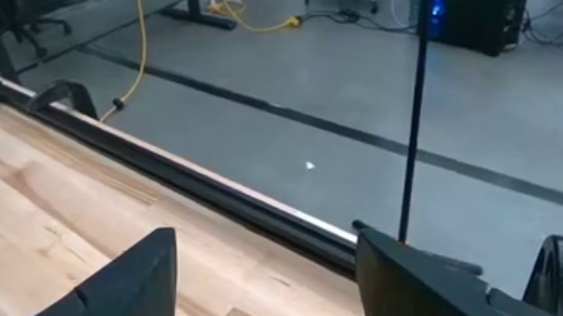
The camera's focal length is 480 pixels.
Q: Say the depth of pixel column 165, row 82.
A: roughly 2.71 m
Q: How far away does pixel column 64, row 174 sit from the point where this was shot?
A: roughly 0.51 m
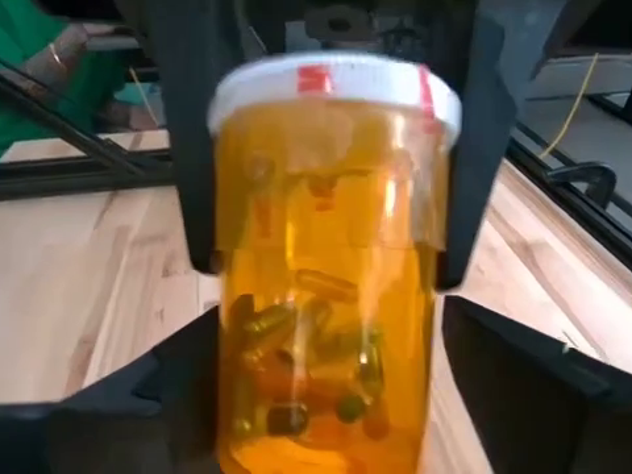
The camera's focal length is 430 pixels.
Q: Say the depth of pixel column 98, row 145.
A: roughly 0.52 m
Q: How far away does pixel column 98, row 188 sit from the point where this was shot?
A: roughly 0.55 m
